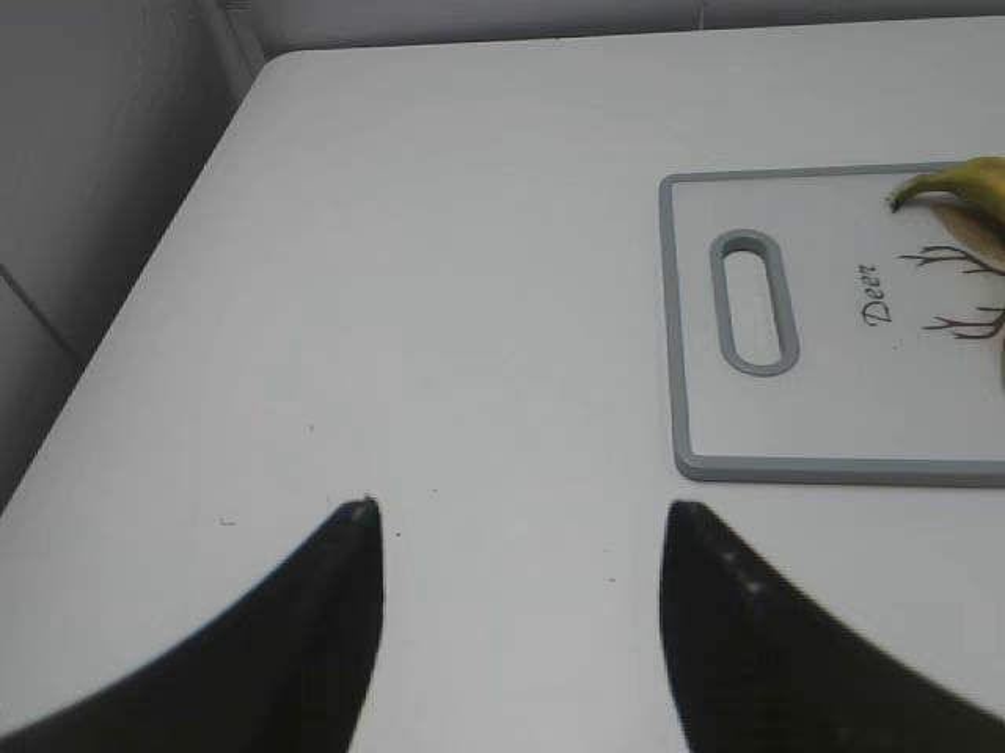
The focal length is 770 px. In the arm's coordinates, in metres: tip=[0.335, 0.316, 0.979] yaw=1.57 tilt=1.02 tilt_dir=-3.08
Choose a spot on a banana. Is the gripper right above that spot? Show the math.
Banana: at (975, 181)
Spot straight below the gripper: below the picture
Offset right in the picture ≈ 0.248 m
Offset up in the picture ≈ 0.309 m
Picture right, in the arm's axes = (cos(yaw), sin(yaw)) = (cos(1.57), sin(1.57)) = (0.001, 1.000)
Picture up, in the arm's axes = (-sin(yaw), cos(yaw)) = (-1.000, 0.001)
Move = offset right × picture right + offset up × picture up = 0.248 × (0.001, 1.000) + 0.309 × (-1.000, 0.001) = (-0.309, 0.248) m
Goal = tip + move = (0.335, 0.316) + (-0.309, 0.248) = (0.026, 0.564) m
Length of the move = √((-0.309)² + 0.248²) = 0.396 m
Lined up (within 0.02 m)? 0.396 ≥ 0.02, so no
